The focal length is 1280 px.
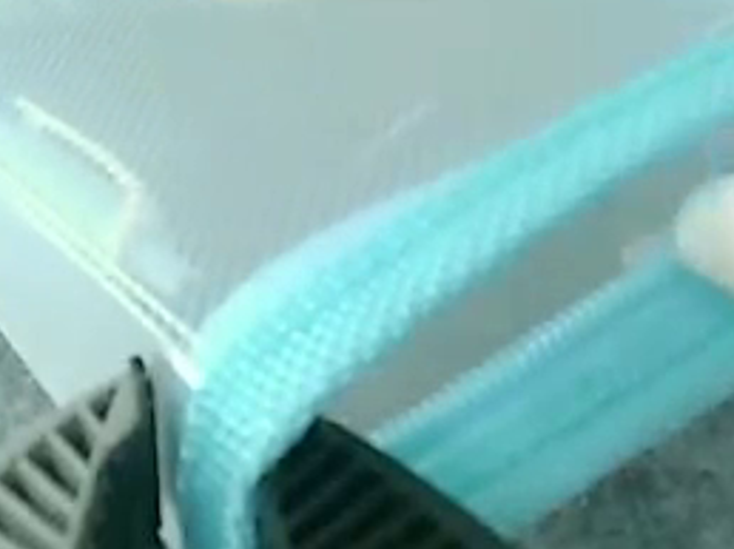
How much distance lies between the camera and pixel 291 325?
0.11m

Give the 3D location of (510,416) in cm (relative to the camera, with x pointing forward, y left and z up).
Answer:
(12.6, -1.4, -1.4)

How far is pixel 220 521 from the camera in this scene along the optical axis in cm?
11.5

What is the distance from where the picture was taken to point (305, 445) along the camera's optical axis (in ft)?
0.37

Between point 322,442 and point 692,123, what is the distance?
0.04 metres

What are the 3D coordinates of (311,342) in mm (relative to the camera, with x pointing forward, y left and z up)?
(108, 5, -6)

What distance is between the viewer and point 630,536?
0.655ft

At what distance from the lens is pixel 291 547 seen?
0.10 metres

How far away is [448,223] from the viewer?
0.11m

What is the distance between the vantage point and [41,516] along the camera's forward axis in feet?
0.34

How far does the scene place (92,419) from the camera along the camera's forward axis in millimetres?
118

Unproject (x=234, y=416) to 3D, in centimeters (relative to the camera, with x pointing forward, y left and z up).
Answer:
(11.2, 1.2, -1.2)

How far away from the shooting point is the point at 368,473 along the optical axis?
4.35 inches
